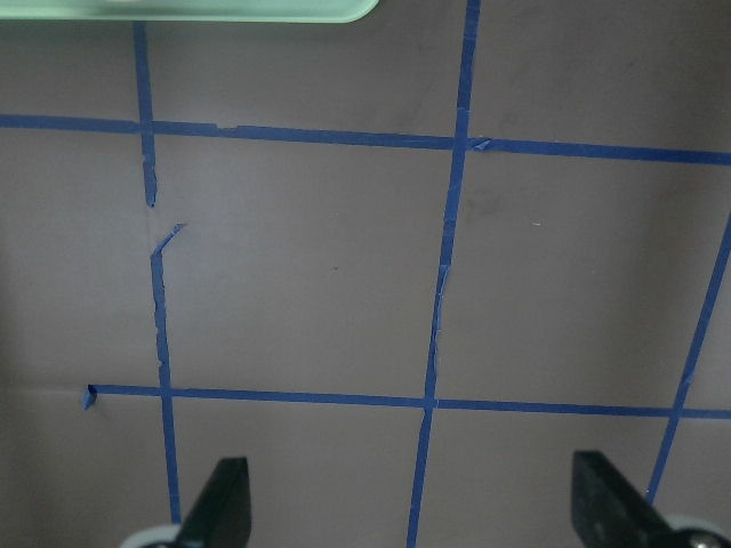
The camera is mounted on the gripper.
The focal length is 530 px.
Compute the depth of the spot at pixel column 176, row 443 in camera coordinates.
Roughly 507 millimeters
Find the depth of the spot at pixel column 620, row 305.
Roughly 465 millimeters
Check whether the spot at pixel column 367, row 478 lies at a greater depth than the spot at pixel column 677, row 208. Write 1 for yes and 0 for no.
1
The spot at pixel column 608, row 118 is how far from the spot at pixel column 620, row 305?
Roughly 162 millimeters
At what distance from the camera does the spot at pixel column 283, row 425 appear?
Roughly 501 millimeters
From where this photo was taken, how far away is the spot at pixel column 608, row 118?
Roughly 411 millimeters
